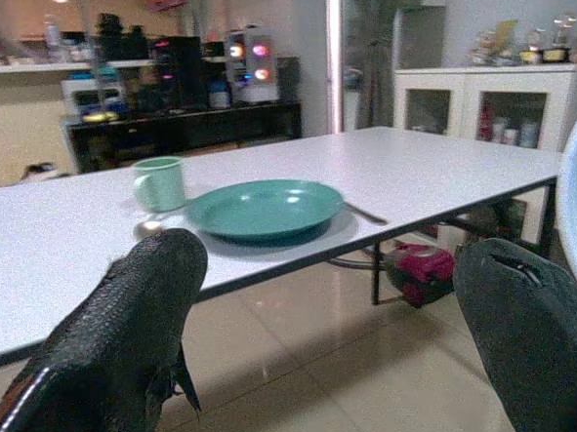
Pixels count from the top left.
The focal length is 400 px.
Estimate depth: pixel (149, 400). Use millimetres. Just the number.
67

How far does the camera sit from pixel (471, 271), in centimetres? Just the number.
8.9

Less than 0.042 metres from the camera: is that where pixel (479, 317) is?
No

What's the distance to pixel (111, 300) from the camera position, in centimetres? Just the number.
6.5

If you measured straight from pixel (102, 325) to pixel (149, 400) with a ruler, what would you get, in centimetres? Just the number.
1.6

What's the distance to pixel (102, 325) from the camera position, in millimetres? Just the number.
62

